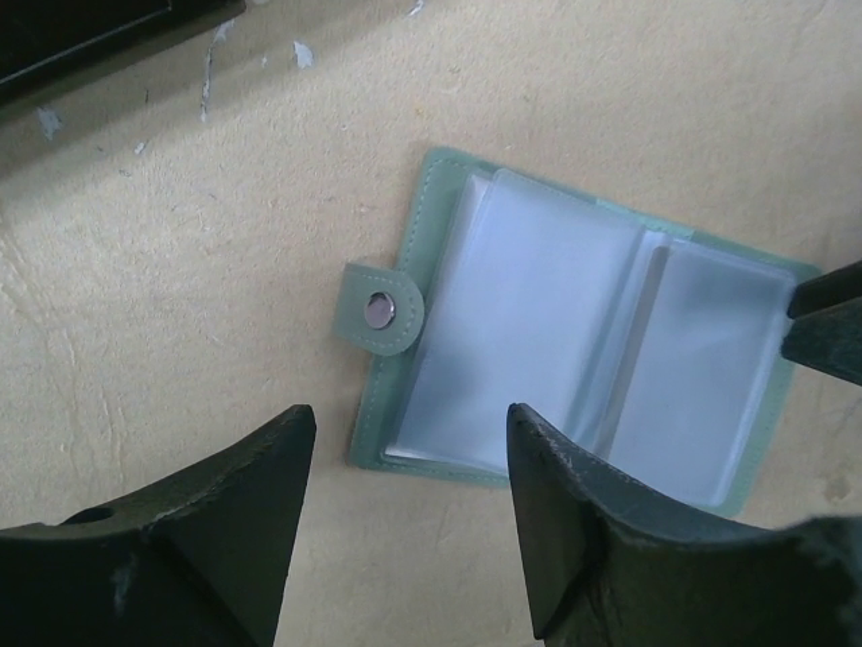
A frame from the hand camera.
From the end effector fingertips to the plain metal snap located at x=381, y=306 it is 33 mm.
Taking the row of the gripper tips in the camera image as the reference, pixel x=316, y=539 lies below it.
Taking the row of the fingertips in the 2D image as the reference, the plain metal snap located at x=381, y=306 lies above it.
